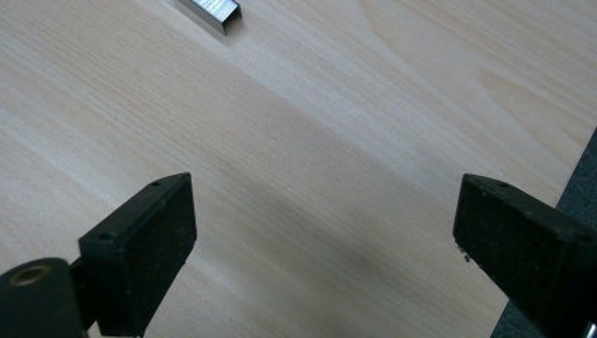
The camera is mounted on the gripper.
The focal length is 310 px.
Please report the distance between the lens and point <92, 54>. In centimeters, please. Round it. Leave out the unit. 14
Estimate depth: point <310, 19>. In centimeters, please. Round it. Leave out the unit. 15
Please report the distance between the lens and point <409, 290>. In centimeters, please. Round it. Leave out the unit. 13
How far is point <356, 317> from me, looking through this camera? In centimeters, please. Round it. Leave out the unit. 13
Depth to point <126, 168>, please. In centimeters, please. Round it. Leave out the unit. 13
Order point <169, 41> and point <462, 206> by distance to the camera: which is closest? point <462, 206>
how far is it point <462, 206> to point <409, 290>
In centimeters, please. Round it. Leave out the unit. 6
